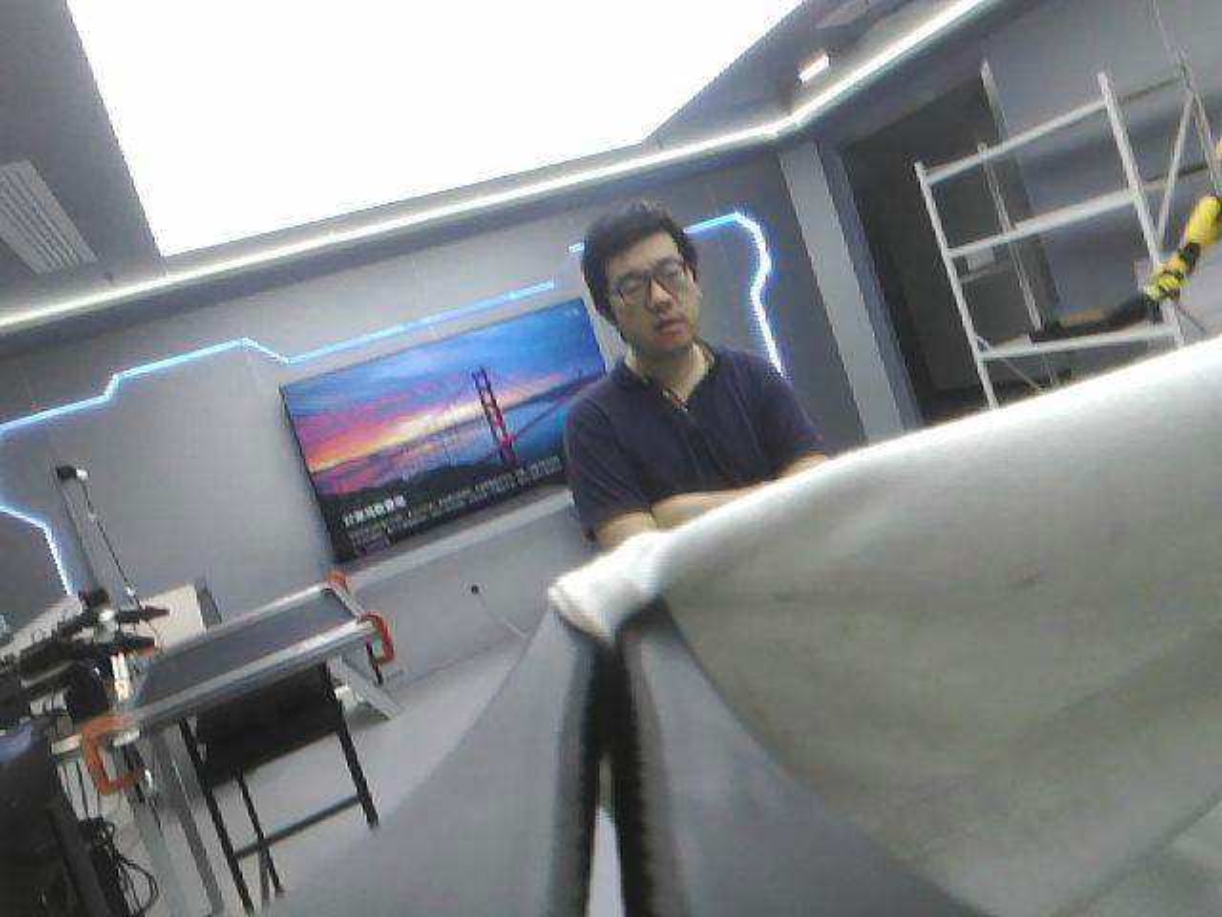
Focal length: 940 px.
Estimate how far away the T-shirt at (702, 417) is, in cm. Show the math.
Real size ≈ 40.8 cm
Endpoints: (567, 458), (791, 392)
Size in pixels = √((791 − 567)² + (458 − 392)²) = 234 px
Depth = focal length × real size ÷ size in pixels = 940 × 40.8 ÷ 234 = 163.9 cm
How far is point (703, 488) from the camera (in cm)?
160.2
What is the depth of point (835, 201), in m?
5.927
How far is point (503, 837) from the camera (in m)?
0.067
